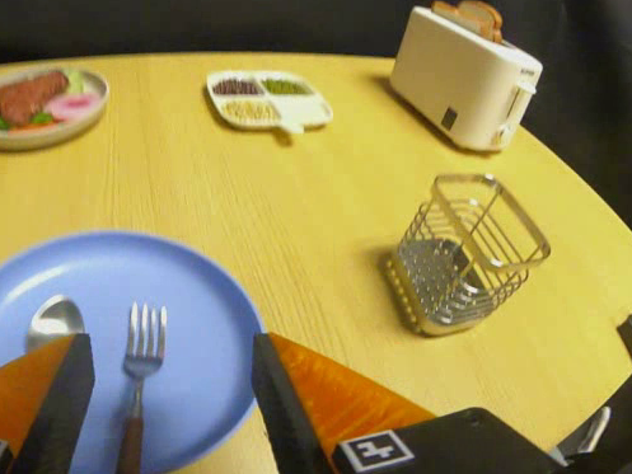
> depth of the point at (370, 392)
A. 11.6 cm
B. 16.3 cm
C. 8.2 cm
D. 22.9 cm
A
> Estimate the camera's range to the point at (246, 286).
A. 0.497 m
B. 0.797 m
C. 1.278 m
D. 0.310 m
D
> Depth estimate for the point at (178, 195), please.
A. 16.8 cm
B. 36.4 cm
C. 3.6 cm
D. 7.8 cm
B
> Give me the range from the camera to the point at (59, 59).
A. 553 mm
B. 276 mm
A
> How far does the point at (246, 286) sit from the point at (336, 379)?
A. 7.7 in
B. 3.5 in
A
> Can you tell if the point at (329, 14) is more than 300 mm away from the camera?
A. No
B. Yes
B
